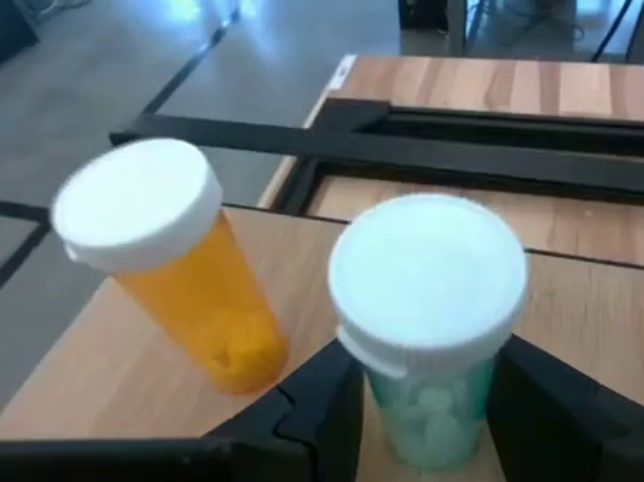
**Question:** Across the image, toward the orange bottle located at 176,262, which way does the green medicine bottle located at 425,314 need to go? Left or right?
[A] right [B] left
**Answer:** B

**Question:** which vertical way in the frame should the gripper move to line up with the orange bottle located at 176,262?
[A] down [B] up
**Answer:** B

